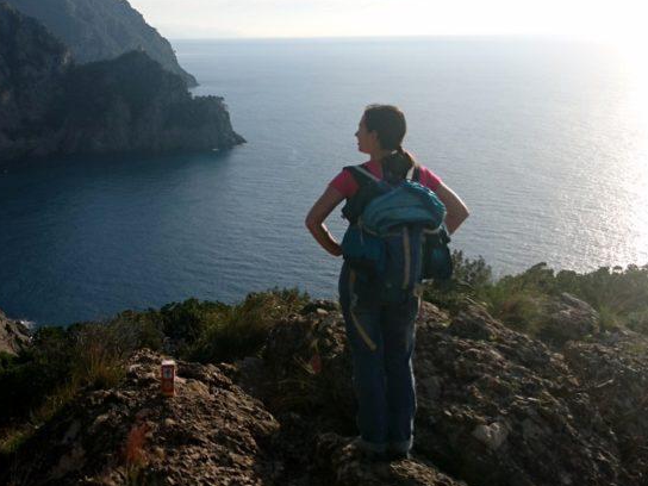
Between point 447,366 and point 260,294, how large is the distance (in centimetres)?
330

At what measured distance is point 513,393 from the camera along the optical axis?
227 inches

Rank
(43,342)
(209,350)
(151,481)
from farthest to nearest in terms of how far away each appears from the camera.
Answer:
(43,342) > (209,350) > (151,481)

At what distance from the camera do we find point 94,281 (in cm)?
5837

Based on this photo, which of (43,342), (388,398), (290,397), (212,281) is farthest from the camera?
(212,281)

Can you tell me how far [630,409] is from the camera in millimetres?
6059

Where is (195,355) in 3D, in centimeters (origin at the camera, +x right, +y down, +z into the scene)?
(-157, 134, 783)

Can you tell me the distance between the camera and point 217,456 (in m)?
4.56

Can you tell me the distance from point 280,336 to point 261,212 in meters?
69.8

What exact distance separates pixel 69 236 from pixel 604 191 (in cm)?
6356

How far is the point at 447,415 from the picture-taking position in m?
5.43

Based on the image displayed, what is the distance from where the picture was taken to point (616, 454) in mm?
5454

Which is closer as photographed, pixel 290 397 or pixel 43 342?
pixel 290 397

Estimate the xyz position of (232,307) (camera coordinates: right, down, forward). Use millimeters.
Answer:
(-1265, 868, 8822)

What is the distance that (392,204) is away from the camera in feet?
14.6

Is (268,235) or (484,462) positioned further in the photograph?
(268,235)

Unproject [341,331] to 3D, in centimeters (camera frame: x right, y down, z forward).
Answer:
(13, 88, 684)

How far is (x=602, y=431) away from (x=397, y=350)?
1.99 meters

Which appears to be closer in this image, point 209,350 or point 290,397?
point 290,397

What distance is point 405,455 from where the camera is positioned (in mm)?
4774

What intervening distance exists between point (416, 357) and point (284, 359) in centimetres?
130

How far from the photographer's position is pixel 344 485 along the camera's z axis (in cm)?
445

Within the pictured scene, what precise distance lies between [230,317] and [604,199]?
262 ft
